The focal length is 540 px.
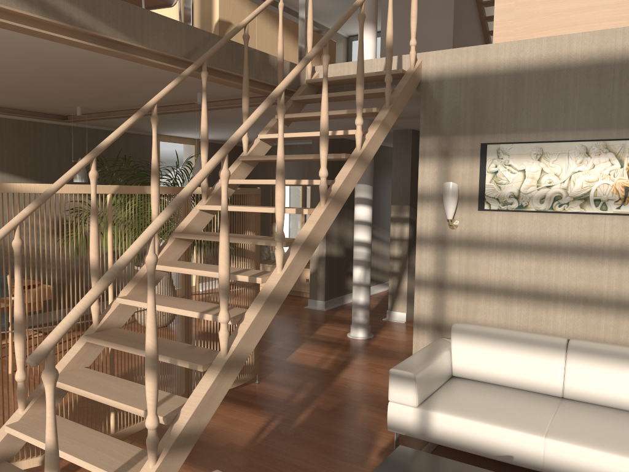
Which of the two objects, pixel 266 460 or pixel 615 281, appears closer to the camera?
pixel 266 460

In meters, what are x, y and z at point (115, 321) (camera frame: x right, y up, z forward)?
(-1.12, -0.48, 3.06)

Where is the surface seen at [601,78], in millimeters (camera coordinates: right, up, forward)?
(1868, 1023, 3551)

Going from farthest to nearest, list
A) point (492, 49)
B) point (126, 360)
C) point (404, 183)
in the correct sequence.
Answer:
point (404, 183), point (126, 360), point (492, 49)

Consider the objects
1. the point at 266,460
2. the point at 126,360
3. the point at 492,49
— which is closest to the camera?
the point at 266,460

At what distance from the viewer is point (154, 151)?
324 cm

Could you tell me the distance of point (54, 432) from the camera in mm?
1778

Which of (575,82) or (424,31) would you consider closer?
(575,82)

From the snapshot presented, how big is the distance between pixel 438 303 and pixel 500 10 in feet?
7.35

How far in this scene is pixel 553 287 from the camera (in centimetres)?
378

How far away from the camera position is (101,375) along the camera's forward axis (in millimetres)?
2766

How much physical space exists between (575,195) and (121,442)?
10.2 ft

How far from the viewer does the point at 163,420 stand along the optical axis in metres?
2.28

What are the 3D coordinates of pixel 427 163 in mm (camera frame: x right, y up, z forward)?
(877, 563, 4213)

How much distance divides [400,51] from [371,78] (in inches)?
166

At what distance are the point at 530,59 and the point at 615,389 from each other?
7.27 ft

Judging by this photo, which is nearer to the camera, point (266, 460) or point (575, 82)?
point (266, 460)

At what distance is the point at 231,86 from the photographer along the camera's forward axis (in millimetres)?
4096

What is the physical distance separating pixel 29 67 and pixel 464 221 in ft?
11.1

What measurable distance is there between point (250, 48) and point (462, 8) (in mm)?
5047

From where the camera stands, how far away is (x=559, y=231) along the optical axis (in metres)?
3.74

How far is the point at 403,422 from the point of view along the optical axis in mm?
3233

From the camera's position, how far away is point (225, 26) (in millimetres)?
5335
